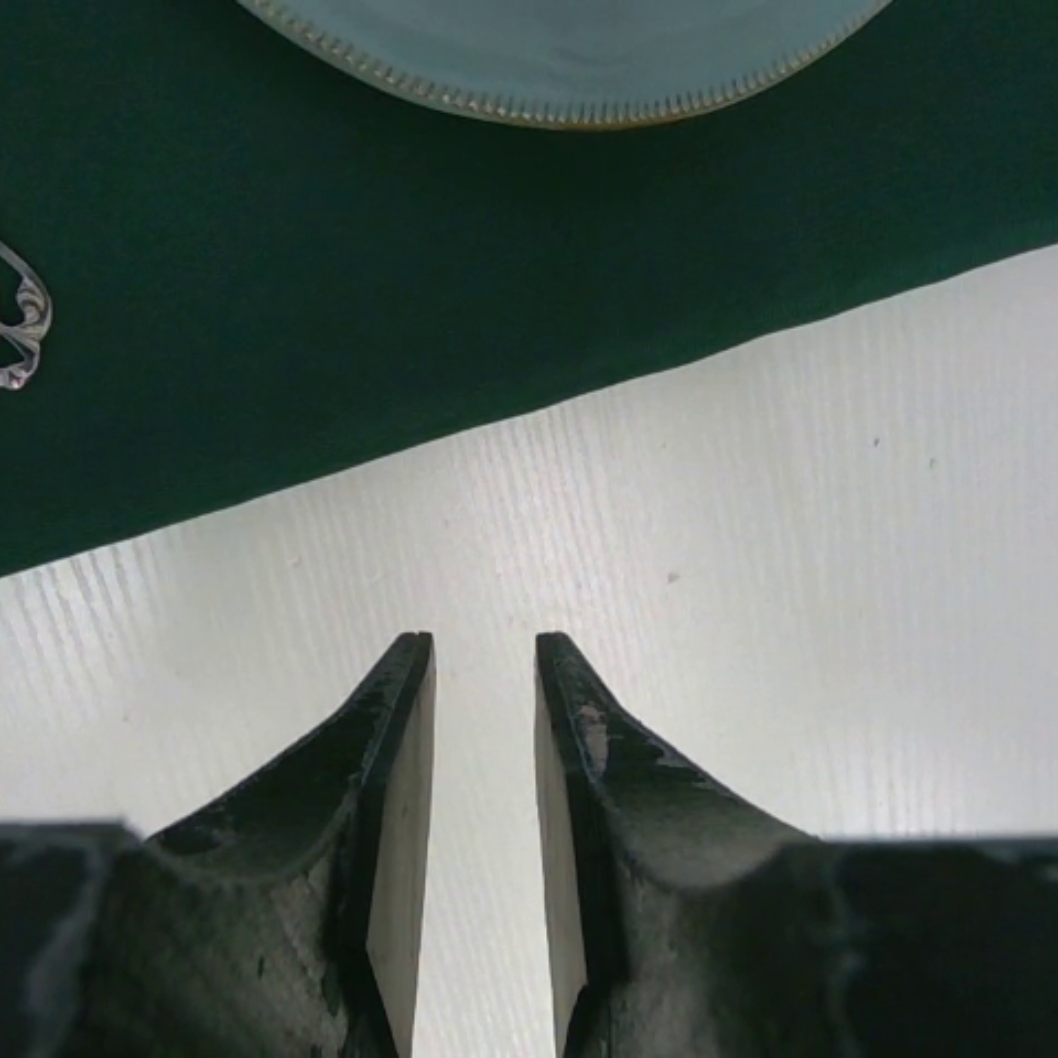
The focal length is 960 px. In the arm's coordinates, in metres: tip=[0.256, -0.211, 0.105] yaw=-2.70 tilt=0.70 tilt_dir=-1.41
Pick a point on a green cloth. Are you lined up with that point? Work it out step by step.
Green cloth: pixel (353, 270)
Where the gripper would land if it went straight down: (397, 526)
Gap right in the image ≈ -0.010 m
Gap up in the image ≈ 0.061 m
Image right, in the arm's axes = (cos(yaw), sin(yaw)) = (cos(-2.70), sin(-2.70)) = (-0.904, -0.427)
Image up, in the arm's axes = (-sin(yaw), cos(yaw)) = (0.427, -0.904)
Move = gap right × image right + gap up × image up = -0.010 × (-0.904, -0.427) + 0.061 × (0.427, -0.904) = (0.035, -0.051) m
New position = tip + move = (0.256, -0.211) + (0.035, -0.051) = (0.291, -0.262) m
Length of the move = √(0.035² + (-0.051)²) = 0.062 m
Lined up (within 0.02 m)? 0.062 ≥ 0.02, so no
